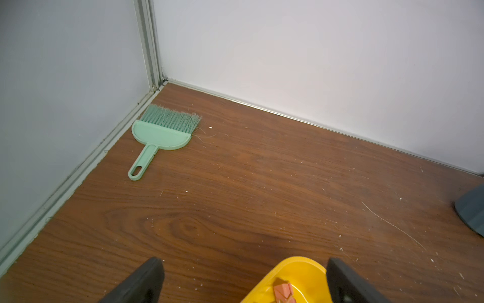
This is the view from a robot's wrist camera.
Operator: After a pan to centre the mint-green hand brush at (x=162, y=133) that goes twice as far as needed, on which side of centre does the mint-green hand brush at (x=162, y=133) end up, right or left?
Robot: right
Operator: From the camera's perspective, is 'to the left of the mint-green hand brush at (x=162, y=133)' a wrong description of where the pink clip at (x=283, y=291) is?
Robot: yes
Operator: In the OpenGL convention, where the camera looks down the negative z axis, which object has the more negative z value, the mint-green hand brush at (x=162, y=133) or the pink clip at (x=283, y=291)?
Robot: the mint-green hand brush
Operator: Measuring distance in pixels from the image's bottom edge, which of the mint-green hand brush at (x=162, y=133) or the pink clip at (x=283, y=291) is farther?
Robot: the mint-green hand brush
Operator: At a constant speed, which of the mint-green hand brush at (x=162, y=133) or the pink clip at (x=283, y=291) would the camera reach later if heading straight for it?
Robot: the mint-green hand brush
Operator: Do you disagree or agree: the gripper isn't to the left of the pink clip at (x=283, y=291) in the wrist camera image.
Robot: disagree
